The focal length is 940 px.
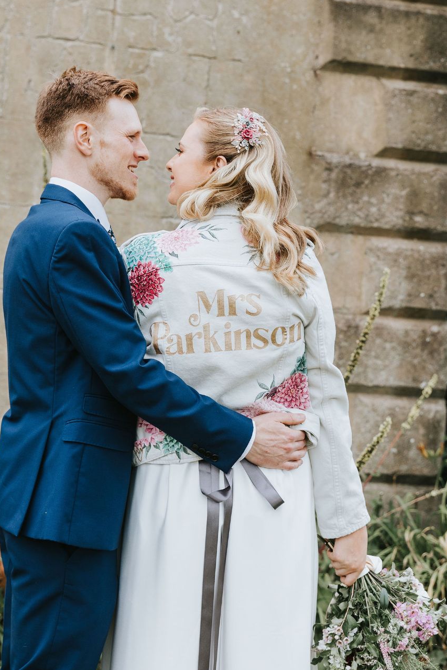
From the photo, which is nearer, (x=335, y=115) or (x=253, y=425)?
(x=253, y=425)

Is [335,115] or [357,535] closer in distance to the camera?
[357,535]

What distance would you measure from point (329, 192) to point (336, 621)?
9.19 feet

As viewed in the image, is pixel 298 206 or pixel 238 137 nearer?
pixel 238 137

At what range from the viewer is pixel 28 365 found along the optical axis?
220 cm

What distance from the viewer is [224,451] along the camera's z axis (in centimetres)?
217

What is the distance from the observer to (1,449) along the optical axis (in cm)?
227

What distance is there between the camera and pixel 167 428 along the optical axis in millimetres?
2123

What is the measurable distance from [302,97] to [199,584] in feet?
10.3

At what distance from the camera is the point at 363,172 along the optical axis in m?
4.73

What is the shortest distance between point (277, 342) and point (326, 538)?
537 mm

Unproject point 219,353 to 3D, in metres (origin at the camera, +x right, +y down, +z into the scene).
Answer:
(-0.01, 0.04, 2.19)

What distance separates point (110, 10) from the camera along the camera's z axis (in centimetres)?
455

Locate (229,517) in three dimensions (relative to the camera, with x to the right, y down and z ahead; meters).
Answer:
(0.01, 0.42, 2.18)

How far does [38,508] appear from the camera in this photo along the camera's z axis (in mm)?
2126

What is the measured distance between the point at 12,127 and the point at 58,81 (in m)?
2.28

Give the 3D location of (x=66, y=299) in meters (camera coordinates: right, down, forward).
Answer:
(-0.35, -0.08, 2.09)

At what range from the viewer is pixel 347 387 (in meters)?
4.71

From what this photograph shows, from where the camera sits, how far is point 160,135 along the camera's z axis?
4651 mm

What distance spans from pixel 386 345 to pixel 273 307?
2.69 metres

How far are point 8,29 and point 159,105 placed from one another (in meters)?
0.81
